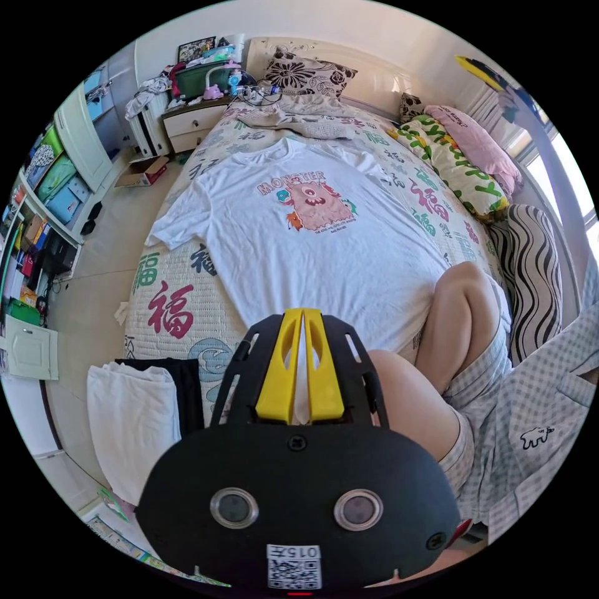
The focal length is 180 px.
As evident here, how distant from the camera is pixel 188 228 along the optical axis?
0.367 m

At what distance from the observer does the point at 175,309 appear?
0.315 m

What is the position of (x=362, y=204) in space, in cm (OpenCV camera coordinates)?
(18.4, -30.3, 46.5)

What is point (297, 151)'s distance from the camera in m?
0.500

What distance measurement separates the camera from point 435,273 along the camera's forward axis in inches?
17.43

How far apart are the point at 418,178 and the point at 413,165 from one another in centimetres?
16.9

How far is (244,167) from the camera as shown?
0.448 meters

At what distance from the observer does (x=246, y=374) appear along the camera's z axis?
7.3cm

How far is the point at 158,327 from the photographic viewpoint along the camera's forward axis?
29.8cm

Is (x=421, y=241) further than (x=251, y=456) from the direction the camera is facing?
Yes

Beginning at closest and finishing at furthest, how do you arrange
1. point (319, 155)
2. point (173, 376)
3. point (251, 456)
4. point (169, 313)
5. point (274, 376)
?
1. point (251, 456)
2. point (274, 376)
3. point (173, 376)
4. point (169, 313)
5. point (319, 155)

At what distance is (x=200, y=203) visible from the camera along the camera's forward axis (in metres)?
0.391

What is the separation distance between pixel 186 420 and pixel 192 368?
0.102 metres

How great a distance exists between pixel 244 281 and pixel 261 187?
0.292m

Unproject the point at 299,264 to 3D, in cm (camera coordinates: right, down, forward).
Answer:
(-0.6, -8.5, 37.6)

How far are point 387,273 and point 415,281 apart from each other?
3.78 inches

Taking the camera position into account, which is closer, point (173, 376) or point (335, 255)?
point (173, 376)

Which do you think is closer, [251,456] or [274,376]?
[251,456]

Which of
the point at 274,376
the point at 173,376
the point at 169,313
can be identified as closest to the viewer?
the point at 274,376

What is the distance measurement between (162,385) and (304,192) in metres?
0.546

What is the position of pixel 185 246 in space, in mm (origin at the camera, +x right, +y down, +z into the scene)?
(-286, -139, 357)

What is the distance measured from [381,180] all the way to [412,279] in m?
0.426

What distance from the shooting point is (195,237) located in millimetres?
367
